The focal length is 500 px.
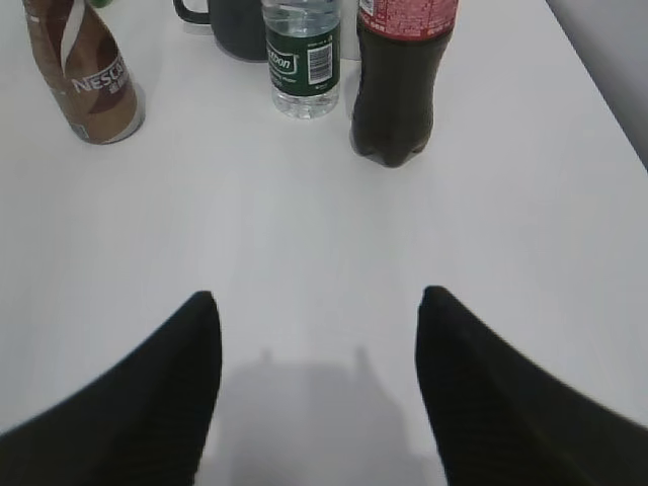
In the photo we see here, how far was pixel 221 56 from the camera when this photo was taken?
0.467 meters

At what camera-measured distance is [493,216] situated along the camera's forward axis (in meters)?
0.348

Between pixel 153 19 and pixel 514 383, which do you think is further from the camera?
pixel 153 19

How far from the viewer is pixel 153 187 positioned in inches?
14.54

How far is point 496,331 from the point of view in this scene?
297mm

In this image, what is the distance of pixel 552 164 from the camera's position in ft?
1.233

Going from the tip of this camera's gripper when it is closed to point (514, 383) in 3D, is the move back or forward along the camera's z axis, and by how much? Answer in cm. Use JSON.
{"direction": "back", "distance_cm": 4.2}

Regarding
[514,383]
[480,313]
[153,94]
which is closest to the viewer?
[514,383]

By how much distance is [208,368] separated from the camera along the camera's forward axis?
10.7cm

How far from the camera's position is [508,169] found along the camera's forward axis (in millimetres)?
374

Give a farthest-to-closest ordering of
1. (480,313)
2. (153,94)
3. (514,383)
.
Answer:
(153,94)
(480,313)
(514,383)

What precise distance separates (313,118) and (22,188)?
226 millimetres

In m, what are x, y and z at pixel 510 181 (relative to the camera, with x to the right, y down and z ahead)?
(0.136, -0.032, 0.367)

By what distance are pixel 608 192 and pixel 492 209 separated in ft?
0.280

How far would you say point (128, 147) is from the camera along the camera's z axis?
396 mm

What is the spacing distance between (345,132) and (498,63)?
0.537 feet

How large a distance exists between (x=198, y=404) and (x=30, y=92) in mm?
437

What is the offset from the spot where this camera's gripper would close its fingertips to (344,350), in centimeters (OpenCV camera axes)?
(1.2, 4.8, 17.0)

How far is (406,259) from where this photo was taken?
0.328 m

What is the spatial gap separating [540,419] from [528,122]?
37.8 centimetres

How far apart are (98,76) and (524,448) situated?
0.360 metres

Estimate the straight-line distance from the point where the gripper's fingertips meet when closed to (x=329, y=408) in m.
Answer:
0.168

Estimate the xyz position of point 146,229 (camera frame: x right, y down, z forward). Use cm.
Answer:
(-12.5, 0.3, 34.6)

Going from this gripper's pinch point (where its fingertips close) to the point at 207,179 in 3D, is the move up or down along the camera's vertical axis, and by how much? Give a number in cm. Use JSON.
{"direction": "up", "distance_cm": 5.9}

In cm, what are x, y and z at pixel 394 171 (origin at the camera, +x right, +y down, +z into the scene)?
(5.1, -4.0, 37.5)

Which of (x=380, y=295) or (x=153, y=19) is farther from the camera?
(x=153, y=19)

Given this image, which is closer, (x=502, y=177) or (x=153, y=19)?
(x=502, y=177)
